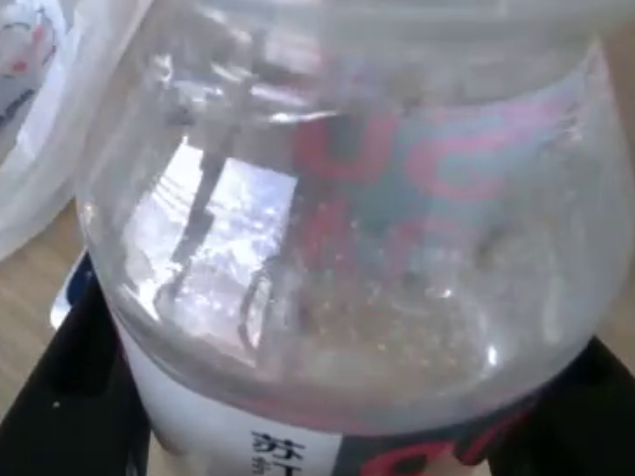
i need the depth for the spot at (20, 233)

around 37.2 centimetres

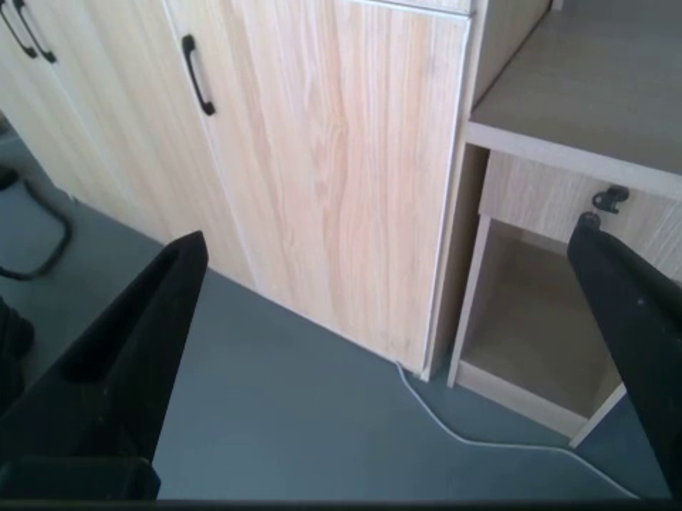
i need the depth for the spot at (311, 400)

around 105.5 centimetres

